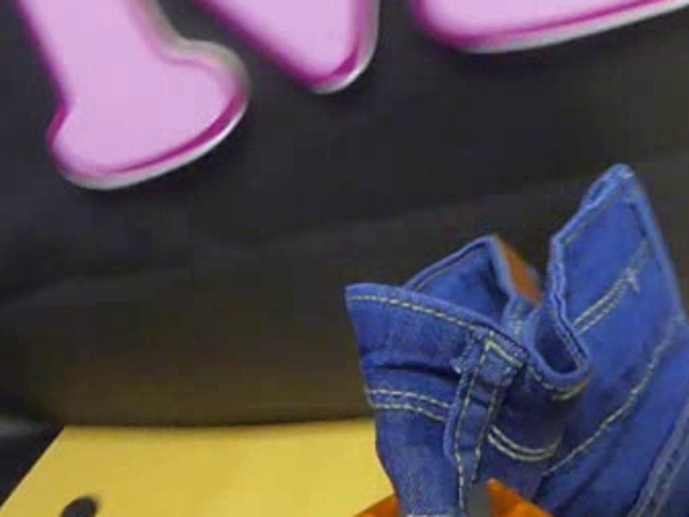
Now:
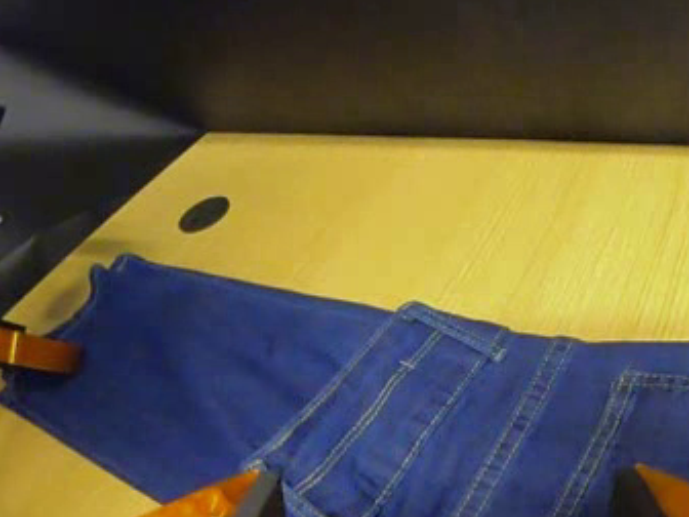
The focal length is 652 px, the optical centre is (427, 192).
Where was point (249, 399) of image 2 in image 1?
out of view
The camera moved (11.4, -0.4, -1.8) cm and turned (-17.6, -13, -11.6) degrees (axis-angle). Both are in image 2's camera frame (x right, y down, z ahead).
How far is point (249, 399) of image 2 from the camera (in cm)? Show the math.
Same point in image 1: out of view, so can't triangulate
Depth ≈ 38.3 cm
